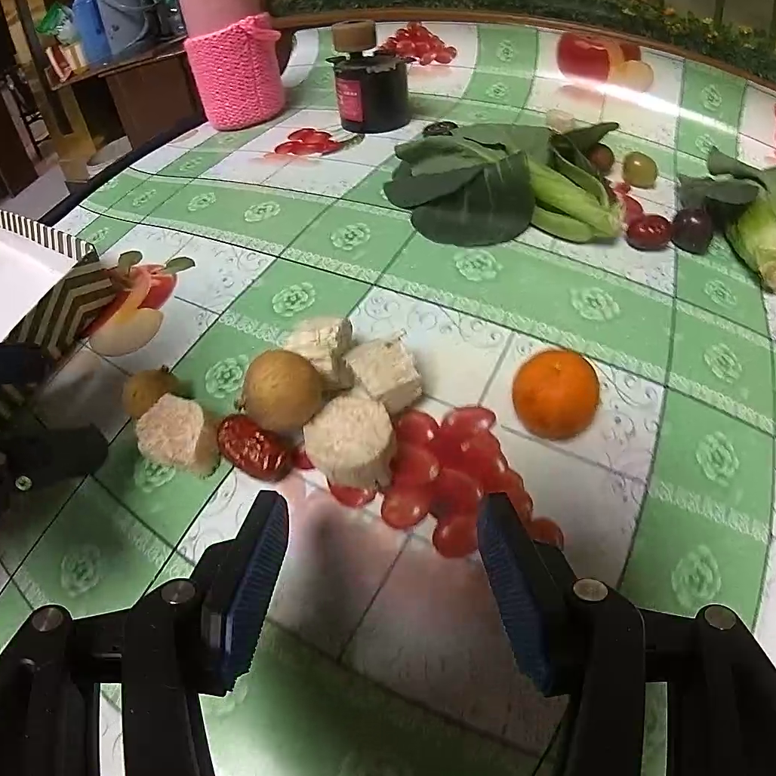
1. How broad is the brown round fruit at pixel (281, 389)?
Probably around 1.0 in.
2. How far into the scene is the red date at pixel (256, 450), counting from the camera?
I'd say 5.8 in.
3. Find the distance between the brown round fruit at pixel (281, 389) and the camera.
Roughly 5.4 in from the viewpoint.
